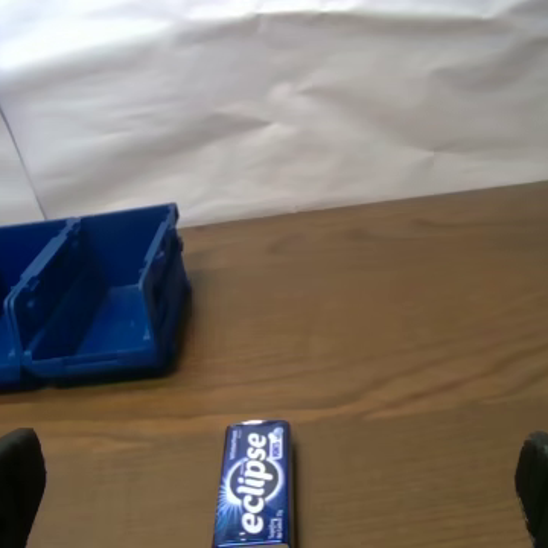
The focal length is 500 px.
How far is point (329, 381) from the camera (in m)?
0.359
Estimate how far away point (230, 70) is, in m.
0.535
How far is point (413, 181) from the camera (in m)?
0.611
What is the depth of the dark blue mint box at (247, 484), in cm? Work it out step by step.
Real span ≈ 3.9 cm
Endpoints: (219, 484), (293, 484)
Apparent span = 293 - 219 = 74 px
Distance = focal length × real span / apparent span = 500 × 3.9 / 74 = 26.4 cm
